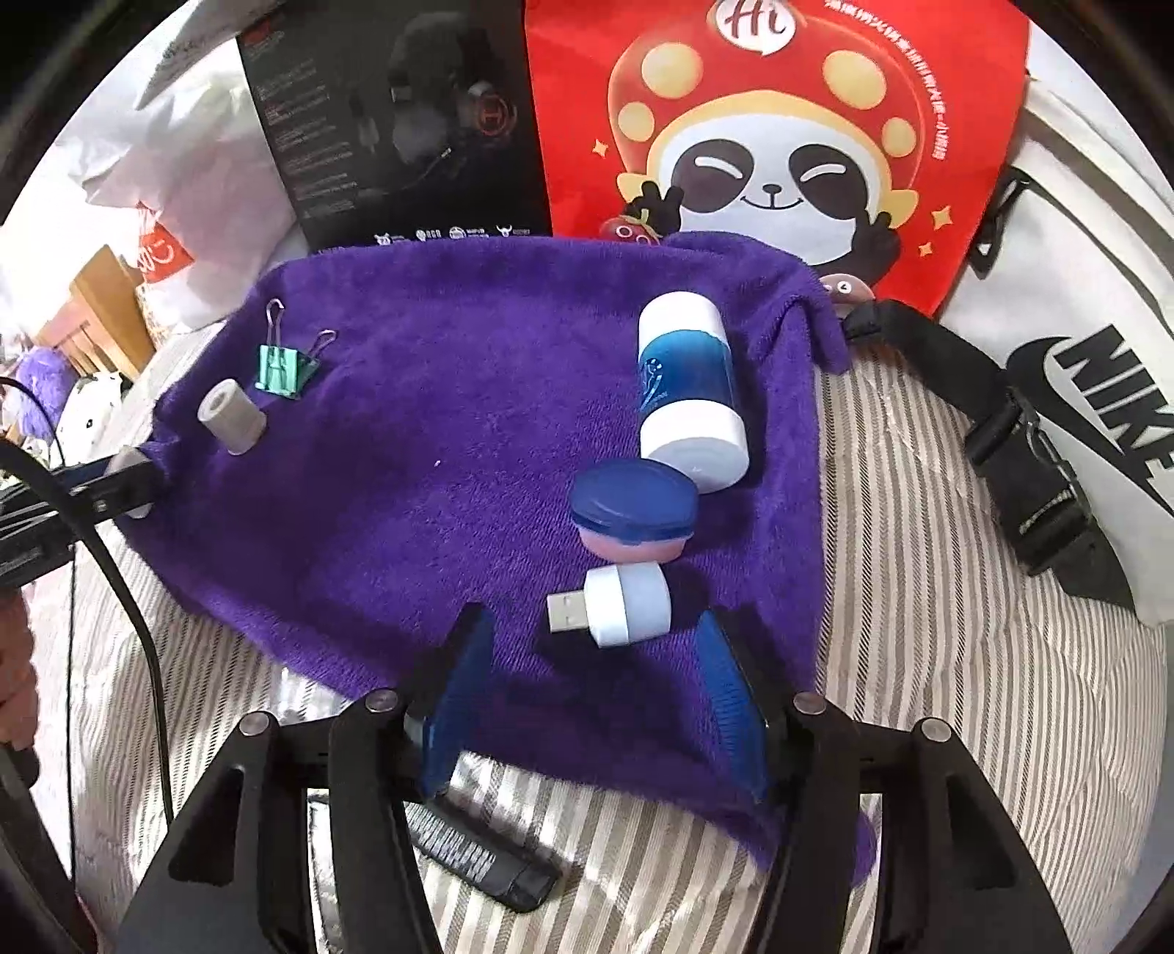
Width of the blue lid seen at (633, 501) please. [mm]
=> About 24 mm.
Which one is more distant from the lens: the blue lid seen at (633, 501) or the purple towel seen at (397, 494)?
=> The purple towel.
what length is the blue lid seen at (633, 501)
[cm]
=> About 3.5 cm.
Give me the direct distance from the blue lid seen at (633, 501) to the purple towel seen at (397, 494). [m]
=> About 0.100 m.
